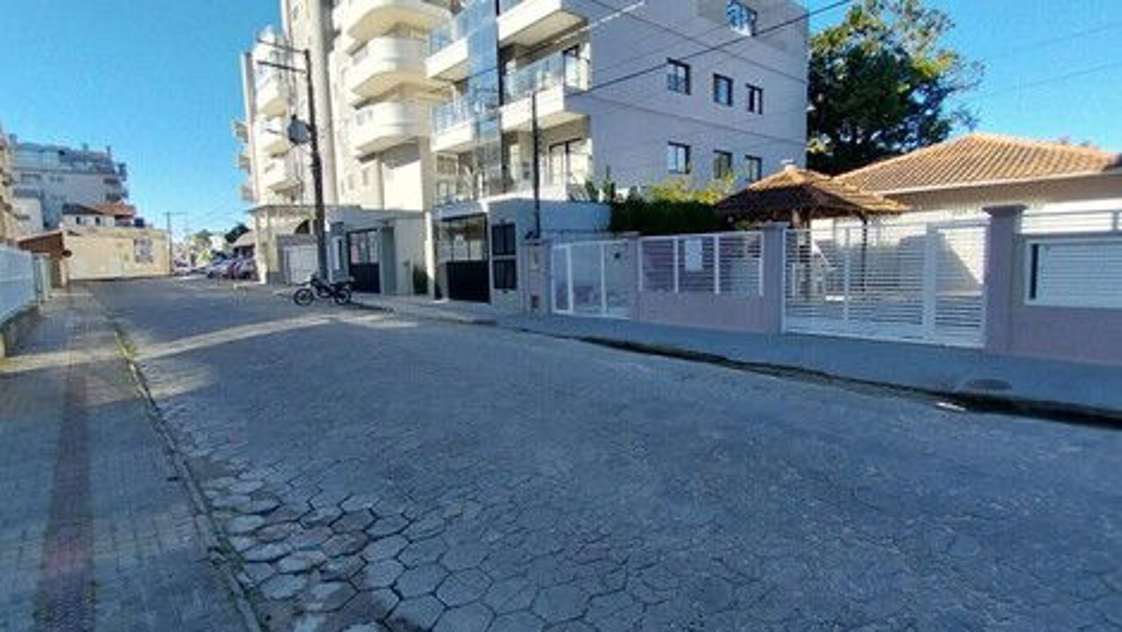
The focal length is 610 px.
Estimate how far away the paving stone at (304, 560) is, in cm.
372.9
